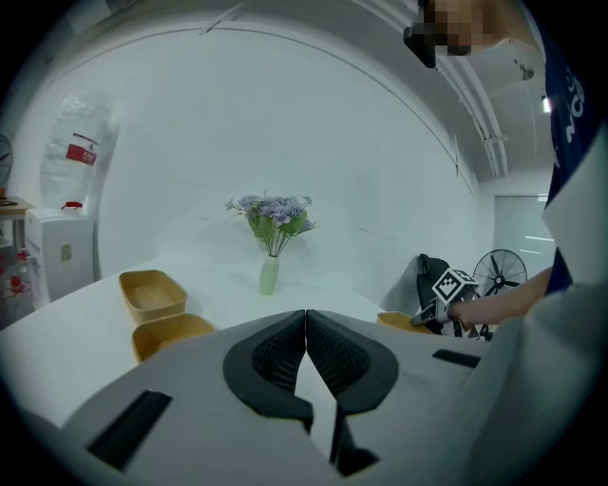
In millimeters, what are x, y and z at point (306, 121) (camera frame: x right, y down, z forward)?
(9, -545, 537)

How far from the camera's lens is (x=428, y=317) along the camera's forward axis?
10.40 inches

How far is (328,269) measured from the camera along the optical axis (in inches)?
25.31

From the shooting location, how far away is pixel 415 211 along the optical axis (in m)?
0.811

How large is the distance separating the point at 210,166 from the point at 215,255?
341 mm

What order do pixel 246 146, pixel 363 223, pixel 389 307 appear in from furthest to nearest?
pixel 389 307, pixel 363 223, pixel 246 146

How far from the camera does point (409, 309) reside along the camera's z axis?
3.036 feet

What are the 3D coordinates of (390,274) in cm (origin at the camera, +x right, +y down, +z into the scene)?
(52.8, 20.5, 78.7)

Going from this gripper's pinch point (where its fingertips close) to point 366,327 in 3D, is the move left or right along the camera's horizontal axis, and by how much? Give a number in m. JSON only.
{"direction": "right", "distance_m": 0.030}

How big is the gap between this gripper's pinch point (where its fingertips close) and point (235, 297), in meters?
0.353

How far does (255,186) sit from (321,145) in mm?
349

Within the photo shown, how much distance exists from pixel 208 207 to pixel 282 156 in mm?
351

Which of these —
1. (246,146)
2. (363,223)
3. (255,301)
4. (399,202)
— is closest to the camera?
(255,301)

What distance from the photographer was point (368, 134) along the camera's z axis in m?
0.642

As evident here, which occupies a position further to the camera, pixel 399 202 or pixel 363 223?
pixel 399 202

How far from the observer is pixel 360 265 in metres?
0.700

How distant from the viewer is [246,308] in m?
0.341

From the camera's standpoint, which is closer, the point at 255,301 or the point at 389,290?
the point at 255,301

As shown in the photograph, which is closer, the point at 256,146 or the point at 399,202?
the point at 256,146

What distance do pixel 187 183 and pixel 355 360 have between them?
0.656 meters

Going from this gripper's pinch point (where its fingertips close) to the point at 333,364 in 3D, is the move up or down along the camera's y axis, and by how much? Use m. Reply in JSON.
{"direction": "down", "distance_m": 0.022}

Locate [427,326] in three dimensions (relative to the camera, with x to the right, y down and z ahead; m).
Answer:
(0.323, 0.222, 0.274)

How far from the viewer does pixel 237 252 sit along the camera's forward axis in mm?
518

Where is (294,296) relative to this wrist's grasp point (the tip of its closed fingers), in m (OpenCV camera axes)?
(-0.041, 0.144, 0.380)

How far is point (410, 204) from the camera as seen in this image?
78.8 cm

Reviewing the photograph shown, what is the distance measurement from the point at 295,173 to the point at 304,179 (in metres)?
0.044

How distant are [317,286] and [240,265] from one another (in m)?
0.345
